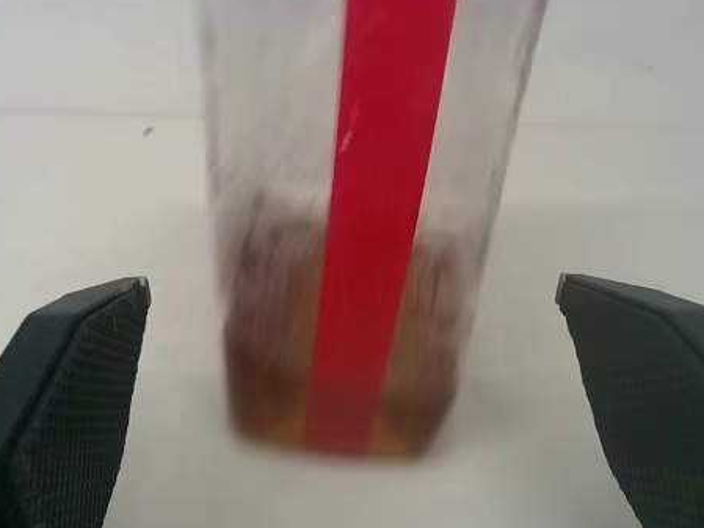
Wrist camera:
Prompt: What's the camera depth reading for the spot at pixel (21, 334)? Roughly is fine.
Response: I'd estimate 7 centimetres.

Prompt: how far away is the spot at pixel (695, 337) from the camera in this shot
Roughly is fine.
Response: 7 centimetres, roughly.

Prompt: Where along the depth axis is the spot at pixel (97, 425), counting from the camera? Roughly is fine.
Response: About 7 centimetres from the camera.

Prompt: Checking: how far is the spot at pixel (47, 361) from my camera right now? Roughly is fine.
Response: Close to 7 centimetres.

